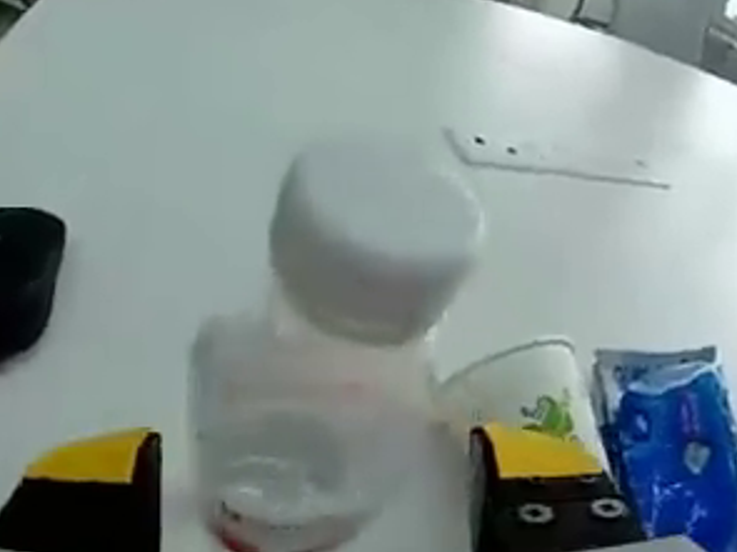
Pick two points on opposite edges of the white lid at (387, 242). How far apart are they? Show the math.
True span: about 2.8 cm
Edge pixels: (276, 214), (470, 263)
Span in pixels = sqrt((470 - 276)^2 + (263 - 214)^2) = 200 px
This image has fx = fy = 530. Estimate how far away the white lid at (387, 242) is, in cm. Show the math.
Distance = focal length * true span / span in pixels = 530 * 2.8 / 200 = 7.4 cm
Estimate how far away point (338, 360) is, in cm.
8.1
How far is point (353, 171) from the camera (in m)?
0.08
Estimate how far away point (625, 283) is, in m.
0.35
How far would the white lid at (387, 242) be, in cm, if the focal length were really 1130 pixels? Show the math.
Distance = focal length * true span / span in pixels = 1130 * 2.8 / 200 = 15.8 cm
